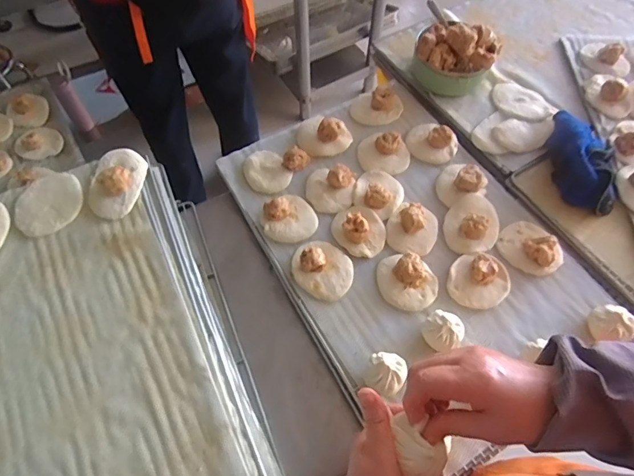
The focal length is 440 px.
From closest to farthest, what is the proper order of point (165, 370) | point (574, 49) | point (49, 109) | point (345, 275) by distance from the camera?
point (165, 370) → point (345, 275) → point (574, 49) → point (49, 109)

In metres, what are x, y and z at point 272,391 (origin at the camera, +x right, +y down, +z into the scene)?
(-0.064, 0.218, 0.633)

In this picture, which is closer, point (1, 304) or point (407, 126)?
point (1, 304)

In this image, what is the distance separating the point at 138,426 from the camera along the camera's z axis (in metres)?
0.496

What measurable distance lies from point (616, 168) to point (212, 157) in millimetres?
1367

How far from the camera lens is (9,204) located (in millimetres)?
632

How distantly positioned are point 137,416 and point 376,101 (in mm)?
630

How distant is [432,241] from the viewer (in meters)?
0.690

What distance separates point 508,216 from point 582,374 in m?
0.466

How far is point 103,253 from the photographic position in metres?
0.601

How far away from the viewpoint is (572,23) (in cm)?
96.4

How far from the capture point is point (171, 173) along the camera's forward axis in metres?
1.302

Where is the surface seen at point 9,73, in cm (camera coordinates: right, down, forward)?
(-129.5, -69.2, 186.8)

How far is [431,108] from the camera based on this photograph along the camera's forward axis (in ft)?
2.774

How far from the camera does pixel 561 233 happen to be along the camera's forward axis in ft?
2.327

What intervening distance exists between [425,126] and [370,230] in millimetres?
250

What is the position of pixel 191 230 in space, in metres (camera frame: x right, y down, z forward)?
(-0.213, -0.013, 0.756)

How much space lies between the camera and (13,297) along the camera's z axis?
1.861 ft

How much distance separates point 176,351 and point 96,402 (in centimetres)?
10.1

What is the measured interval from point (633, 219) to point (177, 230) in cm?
71.6

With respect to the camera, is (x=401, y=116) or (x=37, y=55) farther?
(x=37, y=55)

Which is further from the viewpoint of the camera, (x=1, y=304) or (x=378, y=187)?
(x=378, y=187)

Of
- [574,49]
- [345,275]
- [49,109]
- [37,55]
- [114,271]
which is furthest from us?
[37,55]
